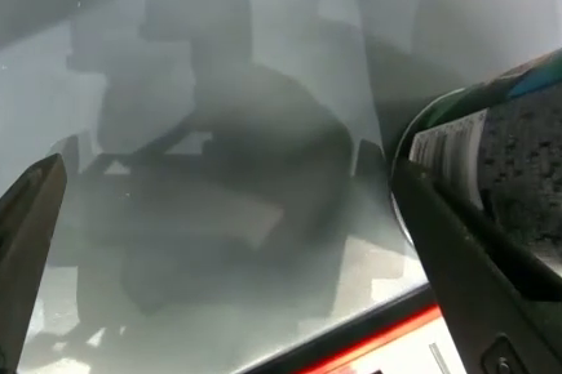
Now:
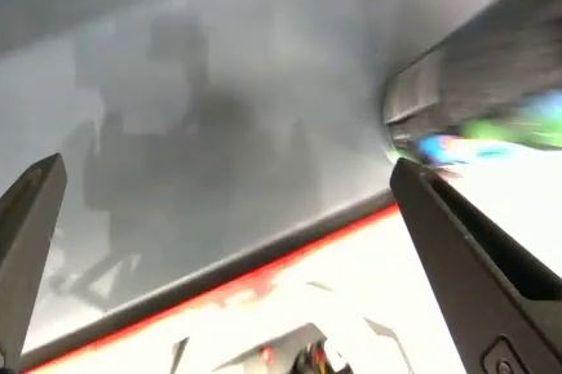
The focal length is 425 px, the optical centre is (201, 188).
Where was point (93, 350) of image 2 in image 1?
out of view
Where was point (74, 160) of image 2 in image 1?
hidden
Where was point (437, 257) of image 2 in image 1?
on the gripper
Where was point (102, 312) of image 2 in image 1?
out of view
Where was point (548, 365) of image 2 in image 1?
on the gripper
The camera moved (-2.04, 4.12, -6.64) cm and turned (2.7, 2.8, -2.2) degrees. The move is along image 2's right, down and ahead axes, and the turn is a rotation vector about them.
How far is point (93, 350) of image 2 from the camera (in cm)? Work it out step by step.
Same point in image 1: out of view, so can't triangulate
Depth by eye ≈ 20.4 cm
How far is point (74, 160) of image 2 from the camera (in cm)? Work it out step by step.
Same point in image 1: hidden, so can't triangulate
Depth by eye ≈ 21.9 cm
